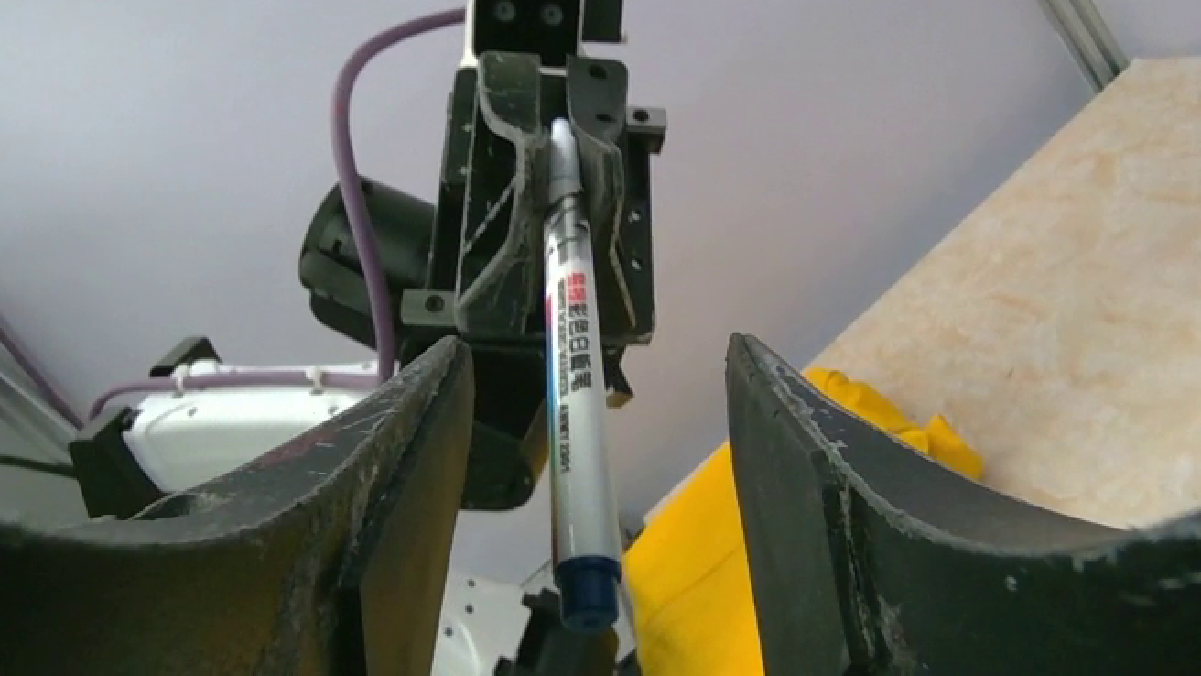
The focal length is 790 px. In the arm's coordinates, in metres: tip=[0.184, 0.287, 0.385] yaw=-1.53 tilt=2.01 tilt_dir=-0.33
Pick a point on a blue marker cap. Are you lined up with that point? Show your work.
Blue marker cap: at (586, 576)
Spot straight below the gripper: (602, 351)
Error right in the picture ≈ -0.013 m
Error up in the picture ≈ -0.036 m
Picture right, in the arm's axes = (cos(yaw), sin(yaw)) = (cos(-1.53), sin(-1.53)) = (0.041, -0.999)
Picture up, in the arm's axes = (-sin(yaw), cos(yaw)) = (0.999, 0.041)
Move = error right × picture right + error up × picture up = -0.013 × (0.041, -0.999) + (-0.036) × (0.999, 0.041) = (-0.036, 0.012) m
New position = tip + move = (0.184, 0.287) + (-0.036, 0.012) = (0.148, 0.299) m
Length of the move = √((-0.036)² + 0.012²) = 0.038 m
Lined up (within 0.02 m)? 0.038 ≥ 0.02, so no
